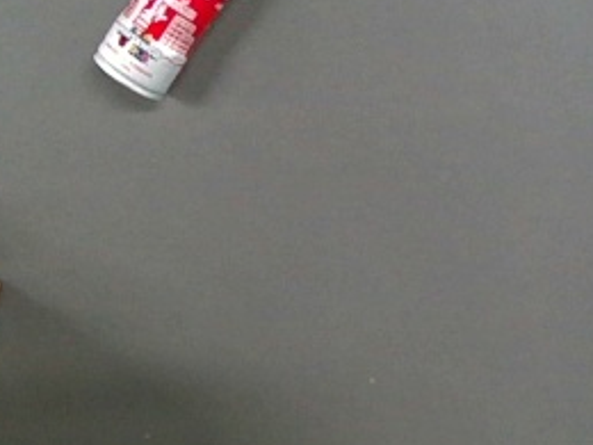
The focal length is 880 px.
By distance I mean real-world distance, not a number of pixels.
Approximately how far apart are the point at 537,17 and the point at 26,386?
1.538ft

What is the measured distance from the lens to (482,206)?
0.64m

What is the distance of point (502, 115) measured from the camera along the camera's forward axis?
62.4 cm

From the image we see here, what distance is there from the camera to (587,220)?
2.071 feet

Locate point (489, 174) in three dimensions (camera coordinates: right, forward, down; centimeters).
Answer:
(14.1, 63.2, -3.5)

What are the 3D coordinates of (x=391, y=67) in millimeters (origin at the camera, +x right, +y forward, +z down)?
(68, 626, -110)

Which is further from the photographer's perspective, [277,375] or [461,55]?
[277,375]

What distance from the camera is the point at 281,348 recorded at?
667 mm

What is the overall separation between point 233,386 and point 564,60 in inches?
13.53

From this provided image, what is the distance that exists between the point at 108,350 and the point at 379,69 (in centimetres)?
29.2

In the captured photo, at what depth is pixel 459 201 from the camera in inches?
25.08

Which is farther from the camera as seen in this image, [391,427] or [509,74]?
[391,427]

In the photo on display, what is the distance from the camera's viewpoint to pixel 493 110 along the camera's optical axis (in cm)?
62.4

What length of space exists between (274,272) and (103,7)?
0.22 m

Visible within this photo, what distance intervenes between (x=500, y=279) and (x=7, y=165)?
0.37 meters

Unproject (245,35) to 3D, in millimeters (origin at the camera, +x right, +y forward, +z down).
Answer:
(-35, 631, -131)

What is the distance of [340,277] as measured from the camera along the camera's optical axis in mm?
654

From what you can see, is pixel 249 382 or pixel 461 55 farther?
pixel 249 382

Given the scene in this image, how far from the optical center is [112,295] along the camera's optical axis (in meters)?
0.67

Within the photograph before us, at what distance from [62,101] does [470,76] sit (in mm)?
292

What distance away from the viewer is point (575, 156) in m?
0.62
